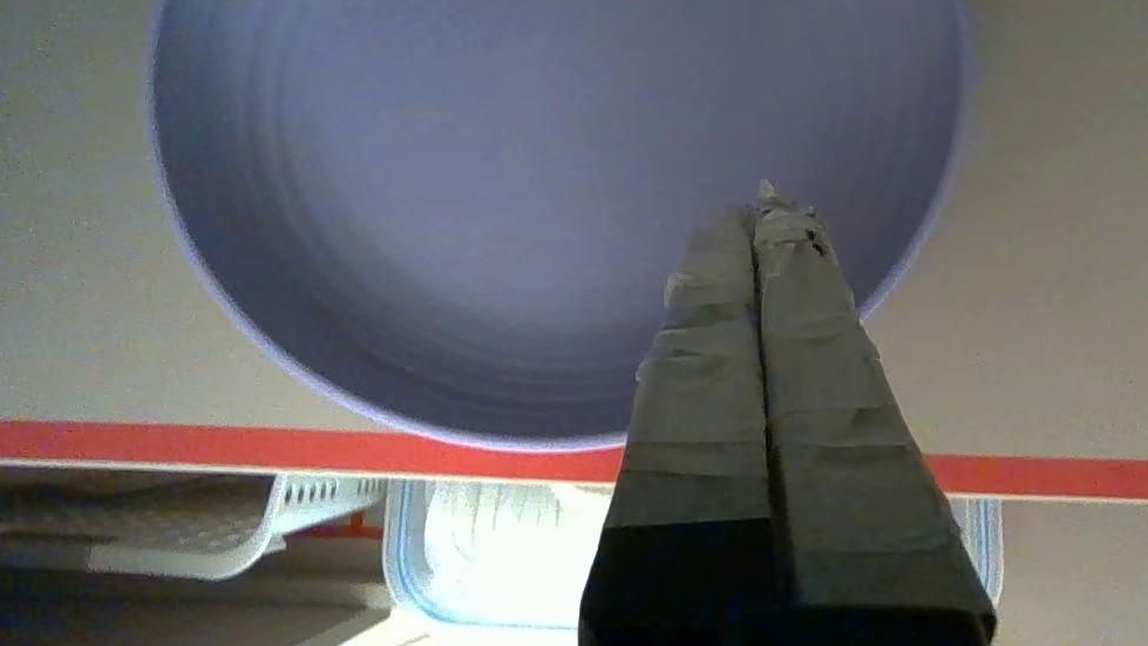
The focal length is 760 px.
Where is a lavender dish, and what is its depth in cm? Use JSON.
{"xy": [544, 134], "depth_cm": 20.9}
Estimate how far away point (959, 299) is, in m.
0.201
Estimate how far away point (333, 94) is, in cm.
20.6
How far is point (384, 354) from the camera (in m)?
0.180
